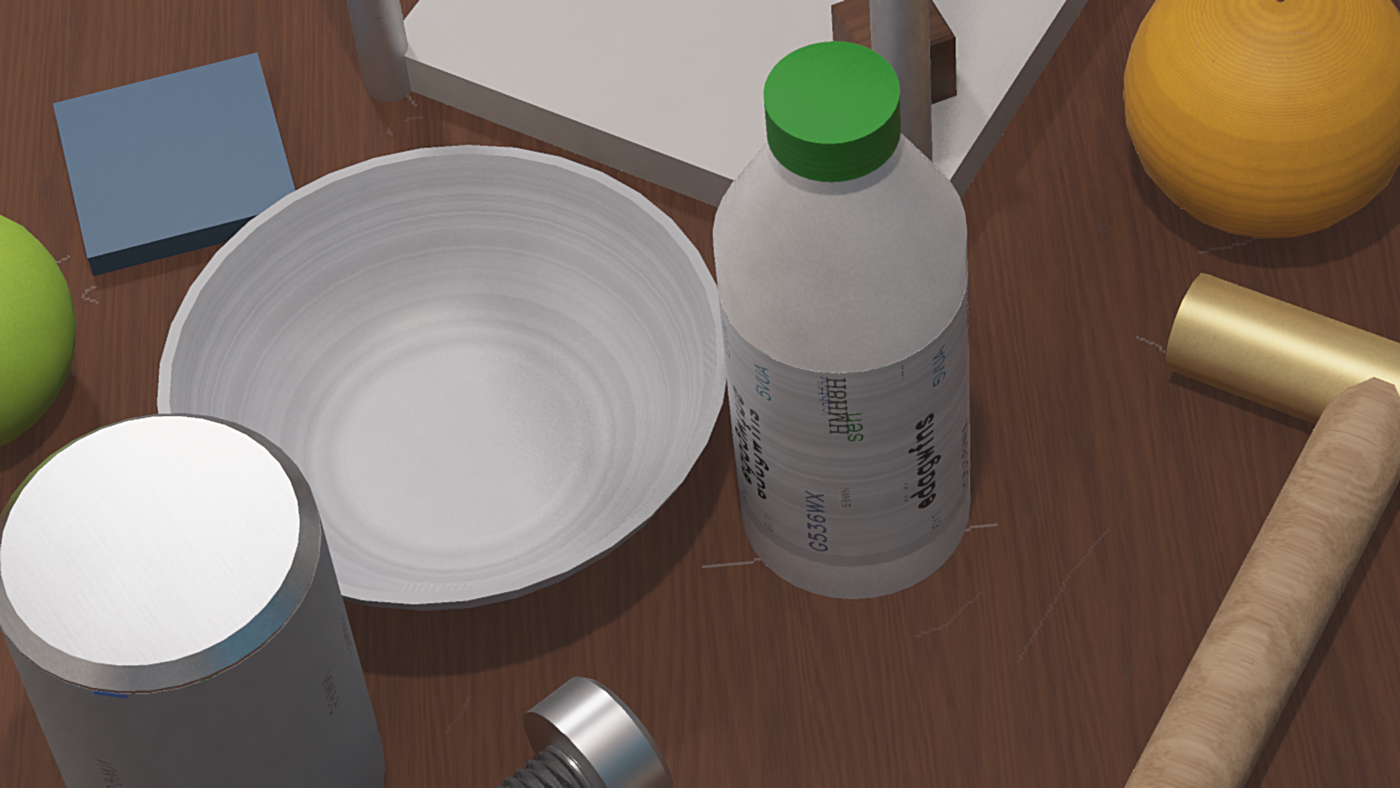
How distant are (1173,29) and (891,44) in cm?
8.9

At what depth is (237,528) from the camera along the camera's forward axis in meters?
0.77

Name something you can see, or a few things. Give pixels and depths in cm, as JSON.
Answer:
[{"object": "bottle", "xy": [845, 334], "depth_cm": 79.4}]

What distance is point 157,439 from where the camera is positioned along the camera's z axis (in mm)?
788

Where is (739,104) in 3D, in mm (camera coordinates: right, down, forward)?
(11, -79, 962)

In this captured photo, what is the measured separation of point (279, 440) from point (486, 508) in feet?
0.19

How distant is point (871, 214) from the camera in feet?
2.57

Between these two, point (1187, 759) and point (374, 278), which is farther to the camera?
point (374, 278)

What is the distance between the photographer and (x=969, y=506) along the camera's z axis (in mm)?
893

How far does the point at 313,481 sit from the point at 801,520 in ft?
0.44

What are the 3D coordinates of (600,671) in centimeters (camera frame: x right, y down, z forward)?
(-2.5, 6.9, 87.3)

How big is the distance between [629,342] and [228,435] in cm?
15.9

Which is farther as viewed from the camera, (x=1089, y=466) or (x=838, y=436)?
(x=1089, y=466)

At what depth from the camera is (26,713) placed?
87.8 cm

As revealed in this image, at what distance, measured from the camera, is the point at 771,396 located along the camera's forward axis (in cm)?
82.3

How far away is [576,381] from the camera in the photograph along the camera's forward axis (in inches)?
36.32

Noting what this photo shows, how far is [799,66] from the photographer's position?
777 millimetres

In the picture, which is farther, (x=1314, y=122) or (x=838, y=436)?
(x=1314, y=122)
